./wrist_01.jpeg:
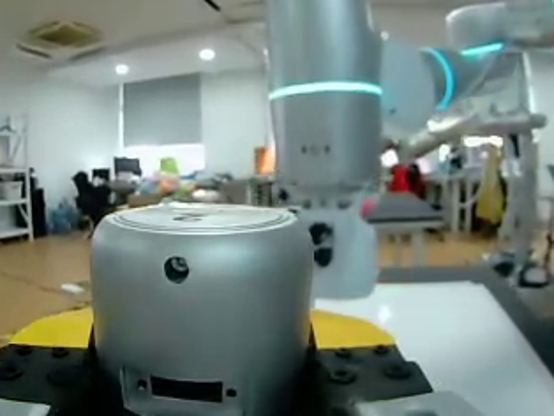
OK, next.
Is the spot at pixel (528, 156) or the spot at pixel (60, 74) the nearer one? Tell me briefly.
Pretty sure it's the spot at pixel (528, 156).
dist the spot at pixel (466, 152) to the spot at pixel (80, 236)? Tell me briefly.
That's roughly 5.51 m.
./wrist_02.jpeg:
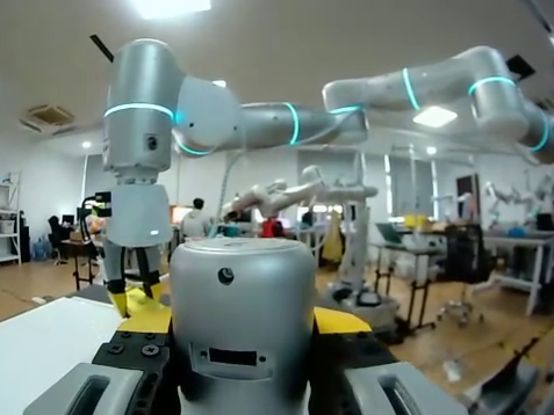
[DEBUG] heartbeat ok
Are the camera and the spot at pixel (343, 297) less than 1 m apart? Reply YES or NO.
NO
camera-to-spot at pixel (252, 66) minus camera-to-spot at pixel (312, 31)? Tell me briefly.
It's 0.61 m deeper.
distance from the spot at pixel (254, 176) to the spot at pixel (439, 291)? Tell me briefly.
It's about 4.05 m.
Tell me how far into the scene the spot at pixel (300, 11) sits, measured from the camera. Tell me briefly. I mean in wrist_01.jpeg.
0.27 m.
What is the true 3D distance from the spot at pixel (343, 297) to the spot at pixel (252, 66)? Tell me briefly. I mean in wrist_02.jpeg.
About 2.58 m, straight-line.
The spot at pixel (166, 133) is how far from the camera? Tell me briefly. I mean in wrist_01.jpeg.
About 5.53 m.
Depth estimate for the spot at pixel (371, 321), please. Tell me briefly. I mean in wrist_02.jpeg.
The depth is 1.61 m.
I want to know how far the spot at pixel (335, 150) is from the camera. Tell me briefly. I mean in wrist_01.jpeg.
I'd say 0.28 m.
